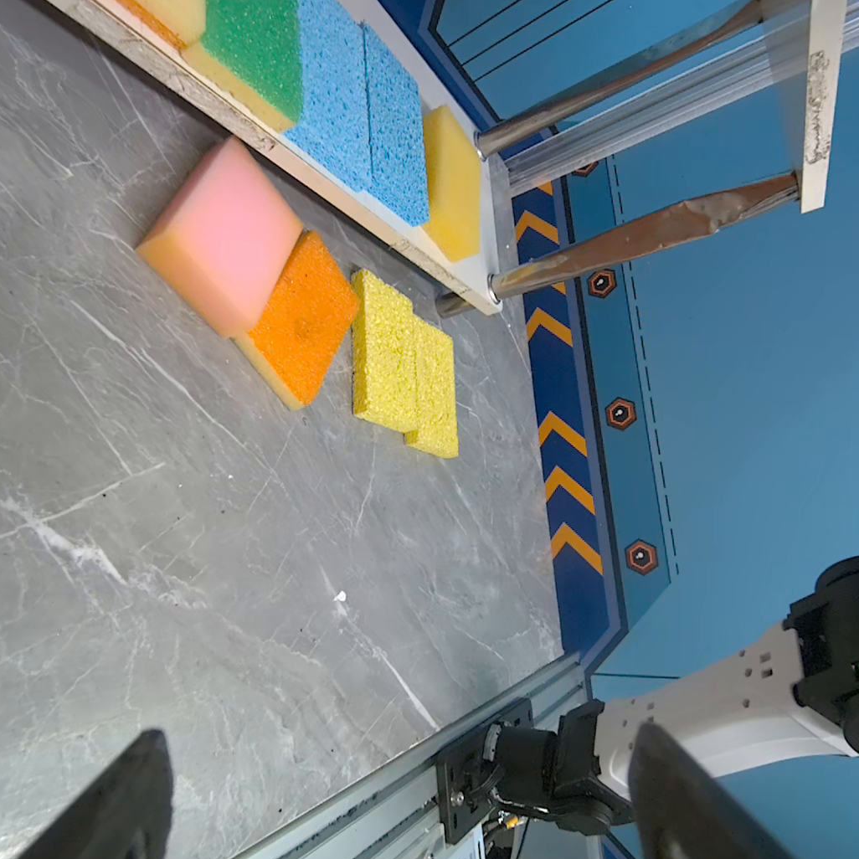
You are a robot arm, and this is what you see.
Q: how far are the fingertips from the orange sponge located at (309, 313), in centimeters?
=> around 35.0 cm
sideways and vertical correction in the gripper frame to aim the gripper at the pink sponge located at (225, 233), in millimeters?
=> 102 mm to the left; 39 mm up
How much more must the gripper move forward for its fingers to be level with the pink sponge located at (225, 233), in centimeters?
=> around 29.6 cm
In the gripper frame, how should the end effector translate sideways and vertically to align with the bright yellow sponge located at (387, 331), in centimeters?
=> 0.8 cm to the left; 5.7 cm down
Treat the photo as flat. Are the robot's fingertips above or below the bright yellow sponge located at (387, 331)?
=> below
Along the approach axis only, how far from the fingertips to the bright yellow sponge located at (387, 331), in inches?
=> around 16.9 in
